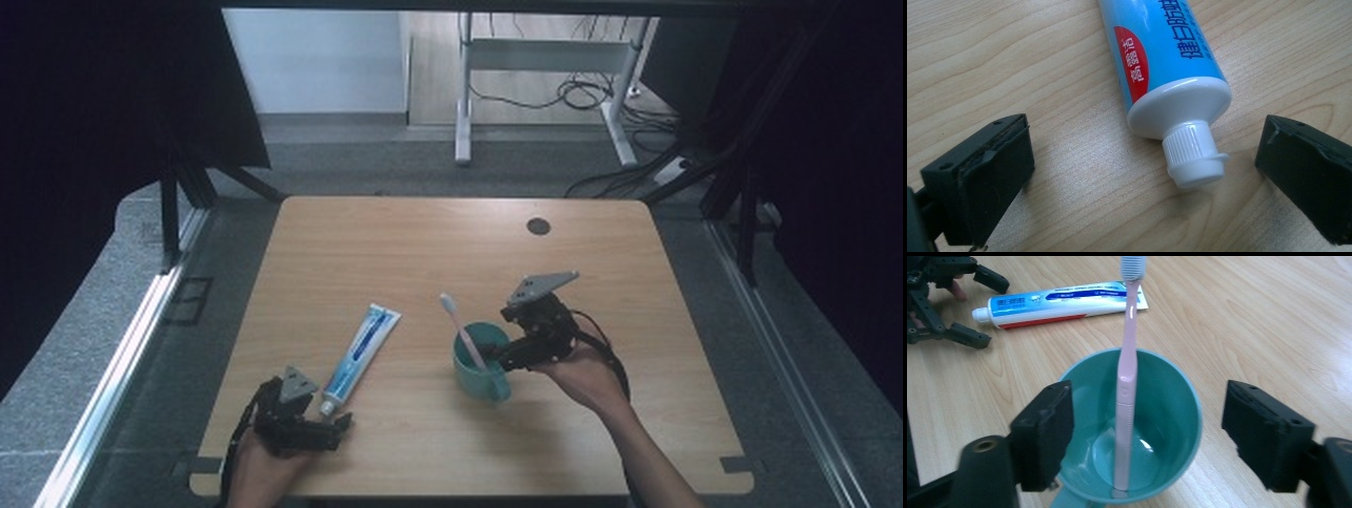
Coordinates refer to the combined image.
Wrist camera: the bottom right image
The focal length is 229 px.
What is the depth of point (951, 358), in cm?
27.5
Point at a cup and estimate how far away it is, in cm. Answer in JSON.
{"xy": [1189, 406], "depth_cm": 12.7}
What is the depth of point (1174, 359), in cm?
25.7
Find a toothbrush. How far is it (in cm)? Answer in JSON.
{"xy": [1124, 386], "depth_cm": 14.2}
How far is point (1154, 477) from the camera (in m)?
0.194
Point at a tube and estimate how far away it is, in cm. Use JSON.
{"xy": [1063, 303], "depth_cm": 27.2}
